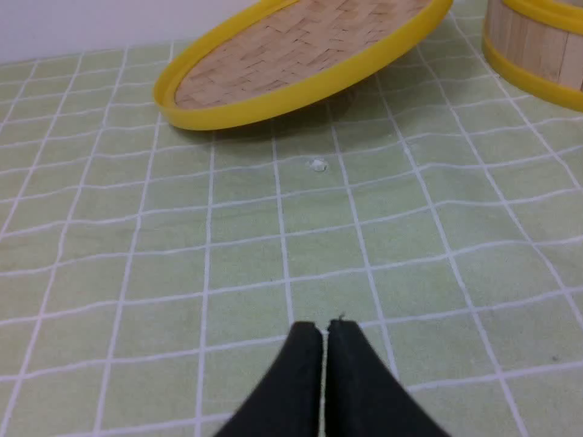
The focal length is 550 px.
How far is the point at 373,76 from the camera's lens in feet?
1.591

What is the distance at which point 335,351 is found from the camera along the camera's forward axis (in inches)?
3.92

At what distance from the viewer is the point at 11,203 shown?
0.410m

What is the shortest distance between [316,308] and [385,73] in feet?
0.881

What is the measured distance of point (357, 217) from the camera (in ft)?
1.148

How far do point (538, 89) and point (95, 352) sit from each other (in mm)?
365

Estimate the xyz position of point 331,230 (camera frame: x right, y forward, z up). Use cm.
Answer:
(2.5, 34.4, -0.8)

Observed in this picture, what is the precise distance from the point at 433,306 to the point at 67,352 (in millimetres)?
198

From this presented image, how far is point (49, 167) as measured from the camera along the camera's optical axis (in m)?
0.440

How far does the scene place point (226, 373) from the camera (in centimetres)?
27.7

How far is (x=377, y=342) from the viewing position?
0.278 metres

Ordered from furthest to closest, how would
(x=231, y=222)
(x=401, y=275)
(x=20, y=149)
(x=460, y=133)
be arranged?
(x=20, y=149) > (x=460, y=133) > (x=231, y=222) > (x=401, y=275)

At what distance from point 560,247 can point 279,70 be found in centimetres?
28.2

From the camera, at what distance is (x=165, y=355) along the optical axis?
28.9cm

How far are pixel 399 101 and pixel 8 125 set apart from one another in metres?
0.345

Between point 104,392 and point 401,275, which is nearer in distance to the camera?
point 104,392

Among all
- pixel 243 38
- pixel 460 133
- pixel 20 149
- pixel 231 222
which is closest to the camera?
pixel 231 222

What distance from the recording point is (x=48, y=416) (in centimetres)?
27.1

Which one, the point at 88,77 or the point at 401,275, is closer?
the point at 401,275

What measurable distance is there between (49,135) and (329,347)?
444mm

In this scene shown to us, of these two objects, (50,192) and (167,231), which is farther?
(50,192)

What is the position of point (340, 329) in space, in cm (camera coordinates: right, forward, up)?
(1.0, 10.8, -2.2)

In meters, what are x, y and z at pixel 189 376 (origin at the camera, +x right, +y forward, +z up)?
(-0.051, 0.278, -0.080)
